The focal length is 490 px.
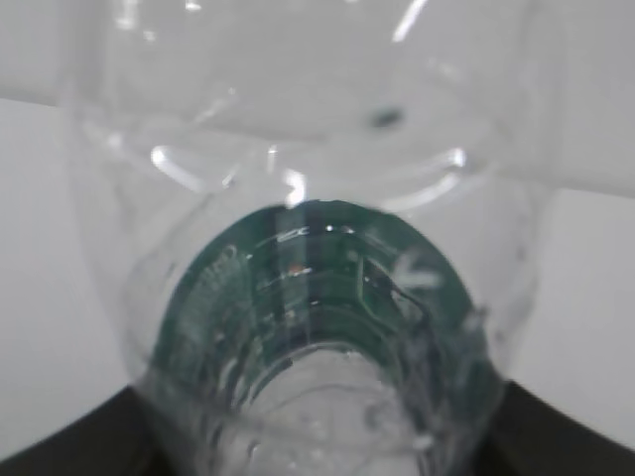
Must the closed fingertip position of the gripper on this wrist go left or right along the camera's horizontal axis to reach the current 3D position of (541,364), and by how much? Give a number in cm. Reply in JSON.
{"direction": "right", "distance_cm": 11.2}

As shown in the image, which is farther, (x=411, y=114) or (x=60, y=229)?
(x=411, y=114)

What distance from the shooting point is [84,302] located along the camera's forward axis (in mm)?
254

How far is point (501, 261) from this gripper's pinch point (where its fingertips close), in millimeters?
238

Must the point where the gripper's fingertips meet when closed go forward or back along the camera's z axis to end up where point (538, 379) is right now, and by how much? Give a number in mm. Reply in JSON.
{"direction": "forward", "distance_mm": 117}

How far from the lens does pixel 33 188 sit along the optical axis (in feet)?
1.098

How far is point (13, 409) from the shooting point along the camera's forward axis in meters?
0.202

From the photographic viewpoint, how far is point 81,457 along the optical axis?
6.2 centimetres

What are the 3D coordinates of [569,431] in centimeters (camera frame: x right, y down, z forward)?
(3.5, 2.9, 6.8)

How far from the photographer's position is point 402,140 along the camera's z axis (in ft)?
1.265

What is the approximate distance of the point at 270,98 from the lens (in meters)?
0.379

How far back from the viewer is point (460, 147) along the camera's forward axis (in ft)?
1.268

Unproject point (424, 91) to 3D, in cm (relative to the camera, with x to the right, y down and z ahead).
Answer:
(8.0, -9.8, 37.2)

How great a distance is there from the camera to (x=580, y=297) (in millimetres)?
291

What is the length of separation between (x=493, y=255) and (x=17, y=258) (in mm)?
293

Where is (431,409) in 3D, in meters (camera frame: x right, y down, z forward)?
(0.022, 0.037, 0.096)

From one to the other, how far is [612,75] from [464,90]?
110 millimetres

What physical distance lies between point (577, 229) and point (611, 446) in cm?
32.3

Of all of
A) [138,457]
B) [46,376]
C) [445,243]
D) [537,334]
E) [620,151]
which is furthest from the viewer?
[620,151]

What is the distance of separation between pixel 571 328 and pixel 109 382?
236mm

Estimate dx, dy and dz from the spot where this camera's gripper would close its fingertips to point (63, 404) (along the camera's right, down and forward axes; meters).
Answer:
(-0.107, 0.052, 0.085)

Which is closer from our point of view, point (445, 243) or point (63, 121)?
point (445, 243)

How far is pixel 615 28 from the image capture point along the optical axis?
1.146 feet

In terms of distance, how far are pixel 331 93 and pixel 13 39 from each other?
11.12 inches

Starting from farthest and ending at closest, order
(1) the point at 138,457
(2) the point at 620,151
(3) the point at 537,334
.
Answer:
(2) the point at 620,151
(3) the point at 537,334
(1) the point at 138,457

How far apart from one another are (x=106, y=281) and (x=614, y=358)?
27.2 centimetres

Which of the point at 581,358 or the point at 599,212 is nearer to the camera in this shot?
the point at 581,358
